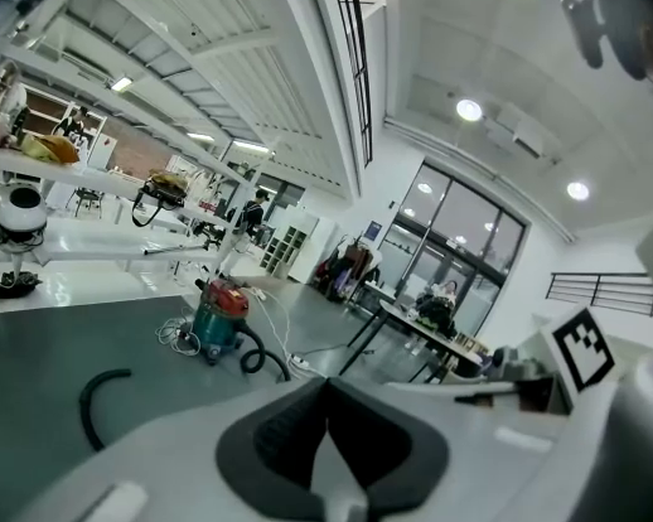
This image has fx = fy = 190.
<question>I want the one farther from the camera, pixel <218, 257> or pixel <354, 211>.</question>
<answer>pixel <354, 211></answer>
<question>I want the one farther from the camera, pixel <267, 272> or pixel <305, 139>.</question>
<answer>pixel <267, 272></answer>
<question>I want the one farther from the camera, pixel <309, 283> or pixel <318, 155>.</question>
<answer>pixel <309, 283></answer>
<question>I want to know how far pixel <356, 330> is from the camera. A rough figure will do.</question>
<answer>2.9 metres</answer>
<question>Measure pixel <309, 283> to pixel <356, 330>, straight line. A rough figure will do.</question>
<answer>2.0 metres</answer>
